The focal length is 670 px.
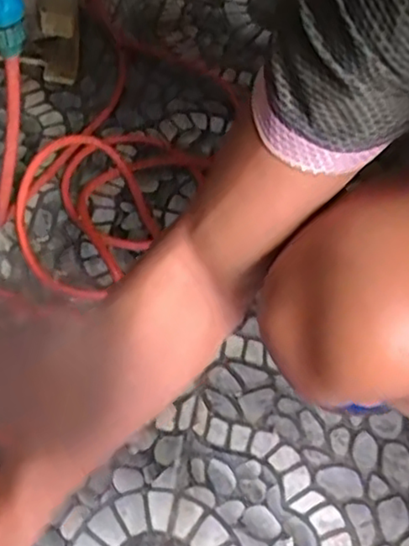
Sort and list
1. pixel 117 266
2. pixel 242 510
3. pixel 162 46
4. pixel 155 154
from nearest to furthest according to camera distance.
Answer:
pixel 242 510
pixel 117 266
pixel 155 154
pixel 162 46

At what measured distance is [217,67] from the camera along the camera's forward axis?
92.9cm

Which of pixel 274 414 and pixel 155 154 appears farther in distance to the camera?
pixel 155 154

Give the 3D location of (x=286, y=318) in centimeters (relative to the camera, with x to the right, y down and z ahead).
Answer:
(4.3, 2.4, 37.5)

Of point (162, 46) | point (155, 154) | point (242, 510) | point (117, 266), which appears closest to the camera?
point (242, 510)

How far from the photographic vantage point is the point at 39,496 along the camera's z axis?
454 mm

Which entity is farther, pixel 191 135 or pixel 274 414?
pixel 191 135

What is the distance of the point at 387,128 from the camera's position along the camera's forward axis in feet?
1.14

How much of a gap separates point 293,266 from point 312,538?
0.37 m

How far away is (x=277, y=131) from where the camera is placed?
36.1 cm

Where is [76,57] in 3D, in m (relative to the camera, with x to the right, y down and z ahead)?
(-0.172, -0.290, 0.872)

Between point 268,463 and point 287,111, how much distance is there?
16.52 inches

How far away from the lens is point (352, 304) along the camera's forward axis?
1.156ft

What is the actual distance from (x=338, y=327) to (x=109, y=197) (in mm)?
490

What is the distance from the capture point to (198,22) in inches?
38.12

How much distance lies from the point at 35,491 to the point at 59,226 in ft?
1.26

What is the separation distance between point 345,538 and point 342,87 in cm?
46.6

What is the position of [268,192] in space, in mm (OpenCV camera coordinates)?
(35, -46, 387)

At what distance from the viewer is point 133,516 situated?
628 mm

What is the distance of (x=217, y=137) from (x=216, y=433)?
14.85 inches

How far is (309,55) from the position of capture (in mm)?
330

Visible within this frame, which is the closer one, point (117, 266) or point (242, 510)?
point (242, 510)

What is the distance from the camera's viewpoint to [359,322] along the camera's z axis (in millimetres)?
350
